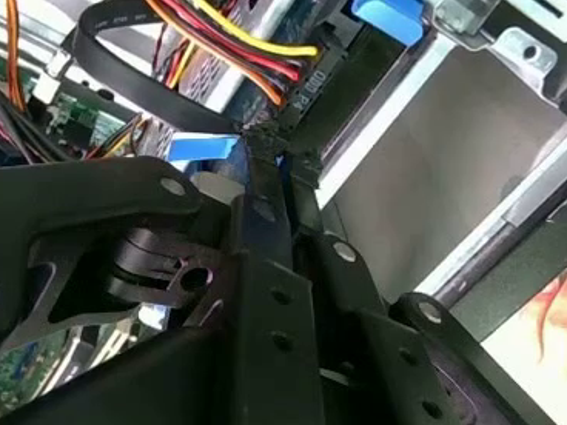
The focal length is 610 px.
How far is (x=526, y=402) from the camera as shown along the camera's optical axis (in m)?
0.106

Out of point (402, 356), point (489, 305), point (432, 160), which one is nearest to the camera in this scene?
point (402, 356)

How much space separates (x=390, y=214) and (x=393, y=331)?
0.160m

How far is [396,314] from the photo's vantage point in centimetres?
11.9

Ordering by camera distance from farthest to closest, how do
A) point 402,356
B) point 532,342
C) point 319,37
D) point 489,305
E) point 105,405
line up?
point 532,342, point 489,305, point 319,37, point 402,356, point 105,405

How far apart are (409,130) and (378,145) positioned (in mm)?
23

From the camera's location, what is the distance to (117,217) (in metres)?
0.096

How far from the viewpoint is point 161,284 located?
4.36 inches

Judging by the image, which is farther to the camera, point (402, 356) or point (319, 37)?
point (319, 37)

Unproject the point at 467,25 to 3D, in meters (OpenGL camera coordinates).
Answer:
(0.045, 0.046, -0.154)

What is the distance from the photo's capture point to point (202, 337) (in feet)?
0.280

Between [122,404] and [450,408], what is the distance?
0.046 meters

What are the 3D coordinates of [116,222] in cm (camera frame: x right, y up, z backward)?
(-2.7, -0.2, -9.7)

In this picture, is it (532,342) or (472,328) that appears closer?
(472,328)

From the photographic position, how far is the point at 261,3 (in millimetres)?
168

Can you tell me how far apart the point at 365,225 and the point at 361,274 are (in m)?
0.151

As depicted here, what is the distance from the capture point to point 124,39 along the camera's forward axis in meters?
0.294

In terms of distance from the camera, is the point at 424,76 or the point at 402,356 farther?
the point at 424,76

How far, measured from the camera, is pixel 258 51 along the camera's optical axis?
148 mm

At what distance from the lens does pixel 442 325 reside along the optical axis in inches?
4.69

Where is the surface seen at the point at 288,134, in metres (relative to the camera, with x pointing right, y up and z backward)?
(0.001, 0.021, -0.163)

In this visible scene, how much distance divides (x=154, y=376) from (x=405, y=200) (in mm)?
188
